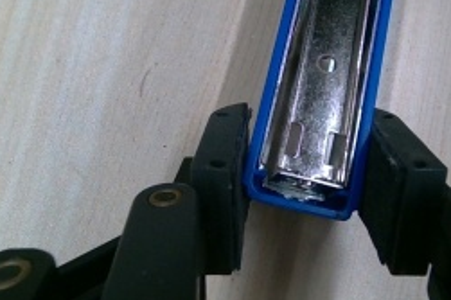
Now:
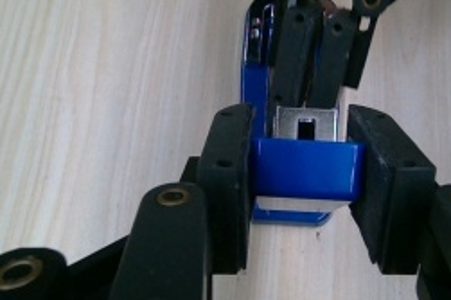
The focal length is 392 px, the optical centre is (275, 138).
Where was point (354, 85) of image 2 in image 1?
moved
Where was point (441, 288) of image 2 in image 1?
on the gripper
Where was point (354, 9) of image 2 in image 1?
moved
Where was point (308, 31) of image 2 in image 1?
moved
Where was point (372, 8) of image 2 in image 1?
moved
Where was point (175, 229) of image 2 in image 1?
on the gripper
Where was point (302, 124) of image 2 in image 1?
moved
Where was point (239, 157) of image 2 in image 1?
on the gripper
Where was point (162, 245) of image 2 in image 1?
on the gripper
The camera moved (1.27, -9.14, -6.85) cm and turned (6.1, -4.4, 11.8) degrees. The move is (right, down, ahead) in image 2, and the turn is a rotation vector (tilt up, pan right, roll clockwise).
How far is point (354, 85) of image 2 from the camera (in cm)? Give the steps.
In image 1: it moved, so can't triangulate
Estimated depth ≈ 12.1 cm
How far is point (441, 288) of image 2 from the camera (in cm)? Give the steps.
In image 1: it moves with the camera, so can't triangulate
Estimated depth ≈ 7.5 cm
